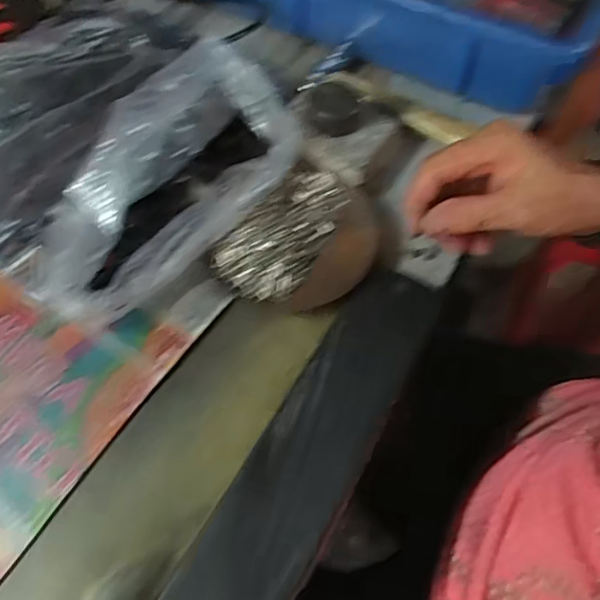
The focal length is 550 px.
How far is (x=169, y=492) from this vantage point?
297 millimetres

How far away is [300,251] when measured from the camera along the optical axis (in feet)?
1.174

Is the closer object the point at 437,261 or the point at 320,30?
the point at 437,261

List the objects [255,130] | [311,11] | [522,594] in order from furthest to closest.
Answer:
[311,11]
[255,130]
[522,594]

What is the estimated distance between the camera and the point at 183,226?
0.346 metres

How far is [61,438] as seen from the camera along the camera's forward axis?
0.306 m

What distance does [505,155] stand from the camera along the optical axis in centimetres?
31.8

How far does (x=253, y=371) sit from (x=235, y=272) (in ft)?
0.209

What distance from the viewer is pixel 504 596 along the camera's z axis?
307 millimetres

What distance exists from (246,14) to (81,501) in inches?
17.14

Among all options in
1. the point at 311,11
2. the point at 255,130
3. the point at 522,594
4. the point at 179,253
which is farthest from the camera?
the point at 311,11

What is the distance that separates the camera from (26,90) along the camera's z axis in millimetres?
390

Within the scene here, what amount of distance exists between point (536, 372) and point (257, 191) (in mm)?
311

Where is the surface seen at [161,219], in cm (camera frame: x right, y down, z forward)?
(-9.8, -5.7, 37.2)

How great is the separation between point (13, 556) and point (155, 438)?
8.8cm

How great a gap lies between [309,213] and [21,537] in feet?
0.826

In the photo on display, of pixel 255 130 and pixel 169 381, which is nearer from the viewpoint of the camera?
pixel 169 381

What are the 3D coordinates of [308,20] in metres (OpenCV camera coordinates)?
(0.007, -0.251, 0.467)

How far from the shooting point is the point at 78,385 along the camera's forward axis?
0.319m

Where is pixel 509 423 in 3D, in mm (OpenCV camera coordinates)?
(180, 104, 522)

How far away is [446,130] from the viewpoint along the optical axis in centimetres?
41.1

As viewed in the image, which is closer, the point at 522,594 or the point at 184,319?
the point at 522,594

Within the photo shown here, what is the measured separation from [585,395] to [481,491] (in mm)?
119
